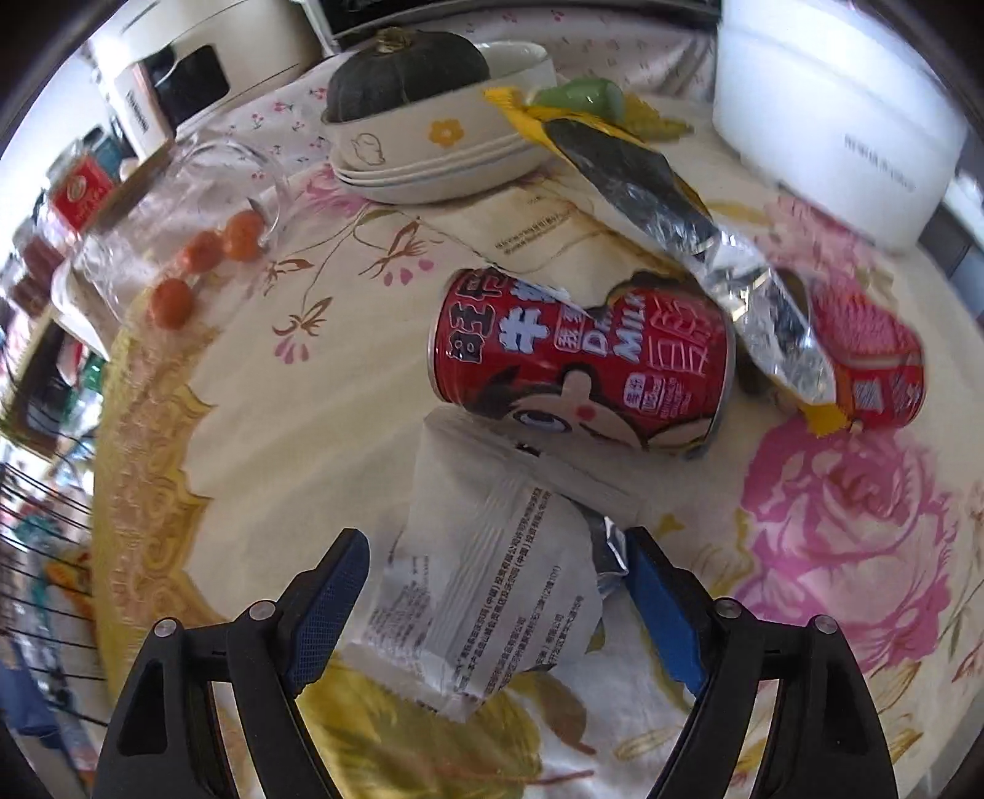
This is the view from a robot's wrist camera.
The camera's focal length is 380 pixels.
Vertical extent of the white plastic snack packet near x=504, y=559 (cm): 2.1
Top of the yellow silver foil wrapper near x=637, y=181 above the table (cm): 8.5
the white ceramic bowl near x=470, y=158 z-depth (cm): 15.7
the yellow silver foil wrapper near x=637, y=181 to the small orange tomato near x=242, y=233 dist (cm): 25.4
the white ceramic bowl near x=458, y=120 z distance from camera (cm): 13.8
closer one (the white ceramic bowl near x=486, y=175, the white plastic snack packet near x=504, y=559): white plastic snack packet
